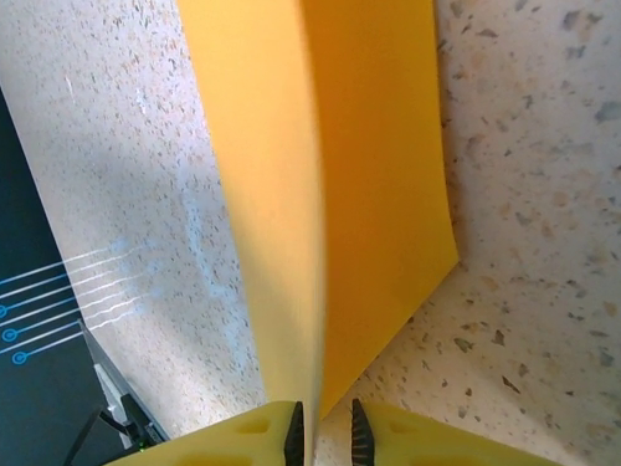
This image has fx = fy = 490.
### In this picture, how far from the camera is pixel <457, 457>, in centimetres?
6.7 cm

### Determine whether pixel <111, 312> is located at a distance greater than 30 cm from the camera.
yes

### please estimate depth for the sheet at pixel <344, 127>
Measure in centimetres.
8.7 cm

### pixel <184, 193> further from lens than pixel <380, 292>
yes

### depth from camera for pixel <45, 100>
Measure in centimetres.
37.8 cm

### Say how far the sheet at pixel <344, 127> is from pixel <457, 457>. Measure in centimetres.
5.6 cm

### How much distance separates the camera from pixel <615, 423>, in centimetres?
7.8 cm

